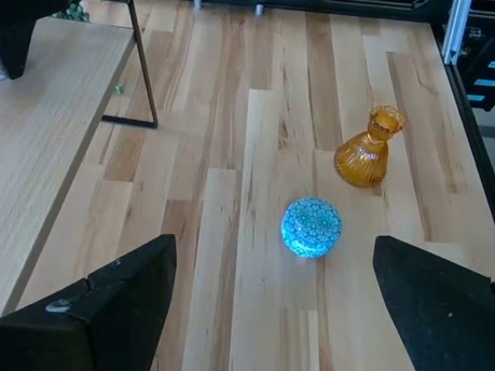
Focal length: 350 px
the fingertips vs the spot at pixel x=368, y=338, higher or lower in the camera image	Higher.
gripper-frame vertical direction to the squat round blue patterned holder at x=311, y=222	Down.
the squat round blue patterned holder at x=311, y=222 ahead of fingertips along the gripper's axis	0.25 m.
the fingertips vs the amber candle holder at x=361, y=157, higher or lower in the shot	Lower.
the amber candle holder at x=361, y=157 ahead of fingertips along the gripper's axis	0.33 m.
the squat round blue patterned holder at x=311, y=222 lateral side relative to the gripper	Right.
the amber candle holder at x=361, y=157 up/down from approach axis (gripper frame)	Down 0.05 m.
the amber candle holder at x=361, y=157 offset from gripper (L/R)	Right 0.13 m.
